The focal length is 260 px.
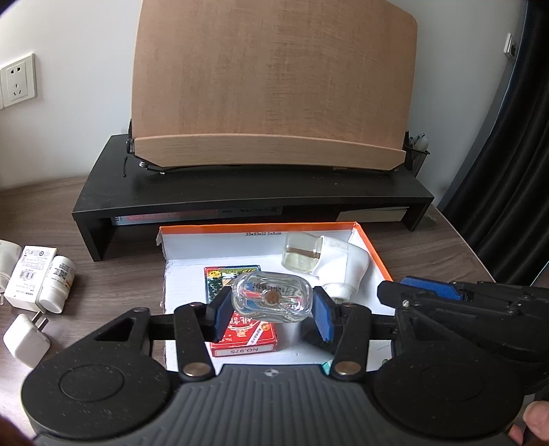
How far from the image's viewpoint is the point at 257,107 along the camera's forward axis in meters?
0.27

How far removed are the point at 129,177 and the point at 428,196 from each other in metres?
0.42

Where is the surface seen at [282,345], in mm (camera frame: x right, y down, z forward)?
(8, 104, 221)

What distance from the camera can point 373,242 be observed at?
1.165 feet

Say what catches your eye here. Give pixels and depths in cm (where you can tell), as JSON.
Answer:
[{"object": "red card pack", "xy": [245, 339], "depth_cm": 20.2}, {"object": "clear glass bottle", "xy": [271, 296]}, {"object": "blue-green card pack", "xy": [220, 279], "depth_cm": 24.2}, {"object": "wooden book stand", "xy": [275, 85], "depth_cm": 26.1}, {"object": "black riser", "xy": [240, 195], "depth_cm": 25.9}, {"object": "small white bottle", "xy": [58, 286], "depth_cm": 18.6}]

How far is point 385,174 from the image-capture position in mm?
359

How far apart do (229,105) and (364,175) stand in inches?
8.10

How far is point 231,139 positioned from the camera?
0.27m

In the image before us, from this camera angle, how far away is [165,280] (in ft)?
0.82

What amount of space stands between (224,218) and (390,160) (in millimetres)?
256

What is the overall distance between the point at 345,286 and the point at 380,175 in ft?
0.65

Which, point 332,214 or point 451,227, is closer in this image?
point 332,214

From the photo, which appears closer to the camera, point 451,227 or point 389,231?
point 389,231

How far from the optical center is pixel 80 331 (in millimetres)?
185

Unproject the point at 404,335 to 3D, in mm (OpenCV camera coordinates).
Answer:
(44, 35, 73)

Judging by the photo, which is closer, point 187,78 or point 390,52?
point 187,78

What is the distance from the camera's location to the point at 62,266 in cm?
20.0

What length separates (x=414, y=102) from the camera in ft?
1.50
